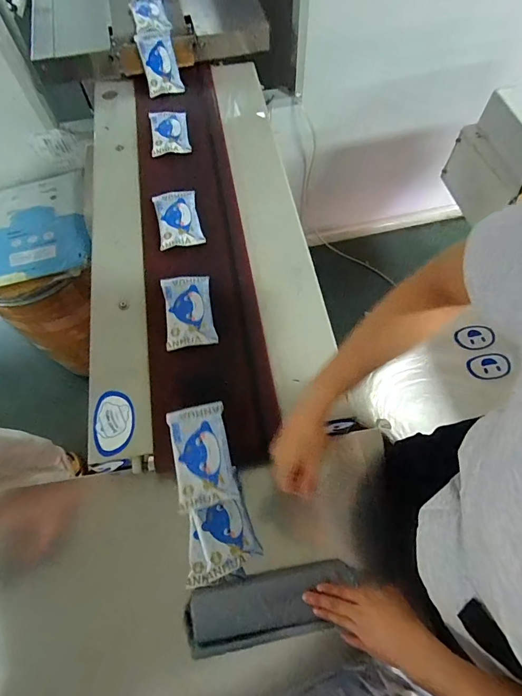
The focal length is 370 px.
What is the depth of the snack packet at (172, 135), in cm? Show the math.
Opposite edges: (169, 111), (169, 154)
True span ≈ 9.9 cm
Span in the image = 154 − 111 = 43 px
Distance = focal length × true span / span in the image = 370 × 9.9 / 43 = 85.2 cm
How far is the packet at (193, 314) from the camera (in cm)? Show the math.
Opposite edges: (182, 276), (192, 347)
True span ≈ 12.5 cm
Span in the image = √((192 − 182)² + (347 − 276)²) = 72 px
Distance = focal length × true span / span in the image = 370 × 12.5 / 72 = 64.2 cm
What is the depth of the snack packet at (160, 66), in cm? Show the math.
Opposite edges: (152, 35), (167, 95)
True span ≈ 15.4 cm
Span in the image = √((167 − 152)² + (95 − 35)²) = 62 px
Distance = focal length × true span / span in the image = 370 × 15.4 / 62 = 91.9 cm
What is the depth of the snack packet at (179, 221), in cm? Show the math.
Opposite edges: (174, 192), (183, 247)
True span ≈ 11.2 cm
Span in the image = √((183 − 174)² + (247 − 192)²) = 56 px
Distance = focal length × true span / span in the image = 370 × 11.2 / 56 = 74.0 cm
